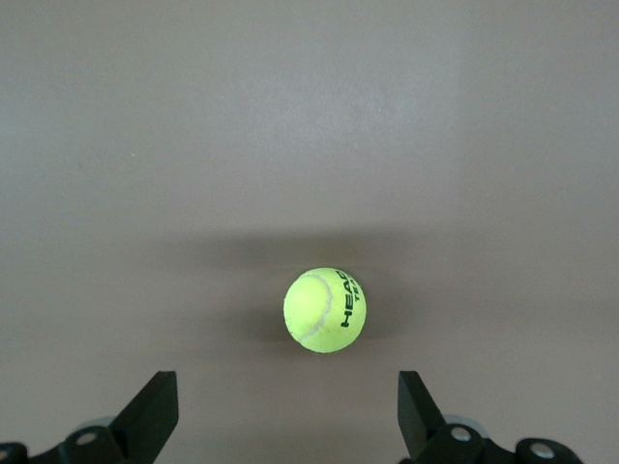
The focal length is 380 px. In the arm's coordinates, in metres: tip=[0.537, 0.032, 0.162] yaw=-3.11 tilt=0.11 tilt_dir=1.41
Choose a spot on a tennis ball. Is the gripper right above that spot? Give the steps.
Tennis ball: pixel (325, 300)
Where the gripper would land: (302, 284)
Offset right in the picture: about 0.018 m
Offset up in the picture: about -0.008 m
Picture right, in the arm's axes = (cos(yaw), sin(yaw)) = (cos(-3.11), sin(-3.11)) = (-1.000, -0.032)
Picture up, in the arm's axes = (-sin(yaw), cos(yaw)) = (0.032, -1.000)
Move = offset right * picture right + offset up * picture up = 0.018 * (-1.000, -0.032) + (-0.008) * (0.032, -1.000) = (-0.018, 0.007) m
New position = tip + move = (0.537, 0.032) + (-0.018, 0.007) = (0.519, 0.039) m
Distance to move = sqrt((-0.018)^2 + 0.007^2) = 0.019 m
Lined up (within 0.02 m)? 0.019 < 0.02, so yes
